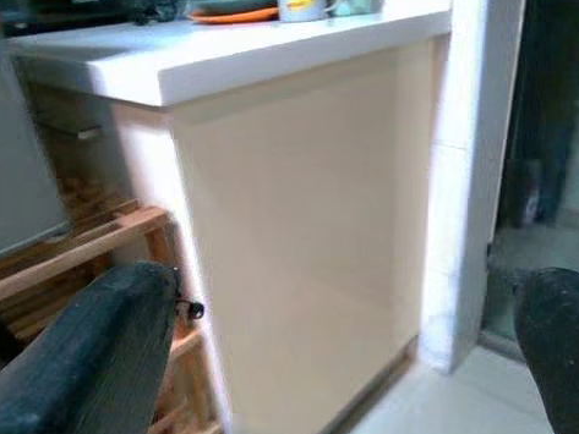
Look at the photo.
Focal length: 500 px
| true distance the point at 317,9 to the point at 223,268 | 45.1 centimetres |
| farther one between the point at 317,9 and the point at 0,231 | The point at 317,9 |
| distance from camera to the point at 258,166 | 62.3 centimetres |
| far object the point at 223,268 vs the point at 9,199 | The point at 223,268 |
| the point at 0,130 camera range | 45.6 centimetres |
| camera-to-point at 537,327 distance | 8.7 centimetres |
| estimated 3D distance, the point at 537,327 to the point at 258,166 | 54.8 centimetres |
